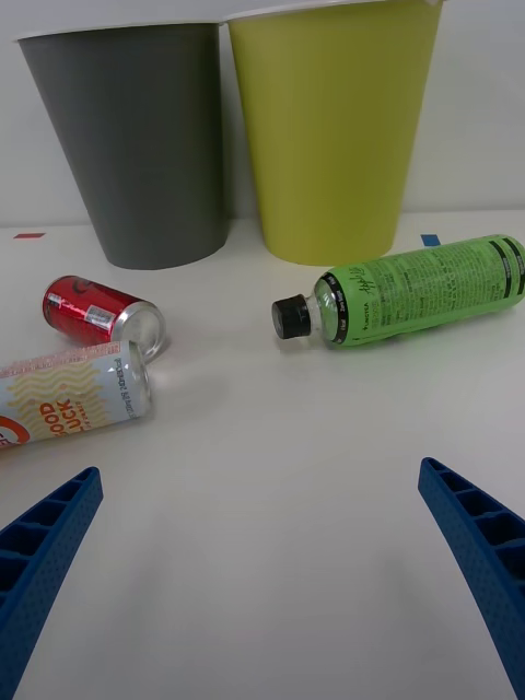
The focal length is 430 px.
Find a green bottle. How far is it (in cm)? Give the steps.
Position in the image: (418, 290)
Opposite edges: (392, 256), (409, 332)
Span in pixels = sqrt((409 - 392)^2 + (332 - 256)^2) = 78 px
Actual span ≈ 6.0 cm
Depth = focal length * actual span / span in pixels = 430 * 6.0 / 78 = 33.1 cm
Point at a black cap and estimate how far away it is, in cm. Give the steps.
Position in the image: (294, 317)
Opposite edges: (286, 298), (295, 335)
Span in pixels = sqrt((295 - 286)^2 + (335 - 298)^2) = 38 px
Actual span ≈ 2.9 cm
Depth = focal length * actual span / span in pixels = 430 * 2.9 / 38 = 32.8 cm
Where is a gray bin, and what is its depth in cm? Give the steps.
Position in the image: (142, 132)
Opposite edges: (118, 28), (134, 268)
Span in pixels = sqrt((134 - 118)^2 + (268 - 28)^2) = 241 px
Actual span ≈ 23.1 cm
Depth = focal length * actual span / span in pixels = 430 * 23.1 / 241 = 41.2 cm
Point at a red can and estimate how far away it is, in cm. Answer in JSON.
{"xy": [86, 312], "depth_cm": 33.8}
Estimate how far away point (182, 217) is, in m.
0.48
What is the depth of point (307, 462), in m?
0.26
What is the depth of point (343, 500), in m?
0.23
